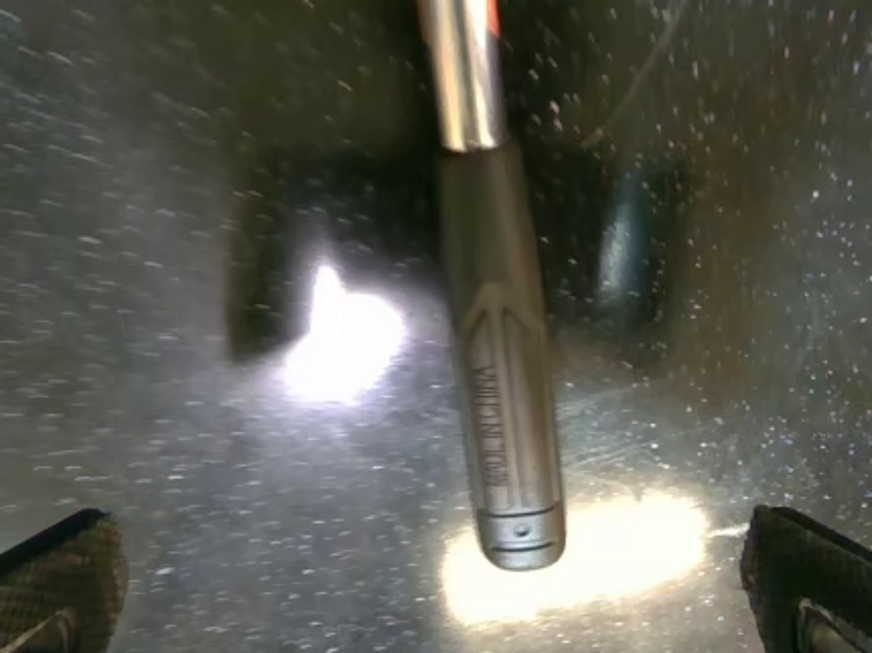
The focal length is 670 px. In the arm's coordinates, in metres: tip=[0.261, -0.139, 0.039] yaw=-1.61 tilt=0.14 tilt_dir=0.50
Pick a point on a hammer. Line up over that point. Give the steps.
Hammer: pixel (487, 351)
Going straight down, the gripper lands at: (452, 401)
Offset right in the picture: about 0.006 m
Offset up in the picture: about 0.017 m
Picture right, in the arm's axes = (cos(yaw), sin(yaw)) = (cos(-1.61), sin(-1.61)) = (-0.039, -0.999)
Picture up, in the arm's axes = (-sin(yaw), cos(yaw)) = (0.999, -0.039)
Move = offset right * picture right + offset up * picture up = 0.006 * (-0.039, -0.999) + 0.017 * (0.999, -0.039) = (0.017, -0.007) m
Goal = tip + move = (0.261, -0.139) + (0.017, -0.007) = (0.278, -0.146) m
Length of the move = sqrt(0.017^2 + (-0.007)^2) = 0.018 m
Lined up already (within 0.02 m)? 0.018 < 0.02, so yes
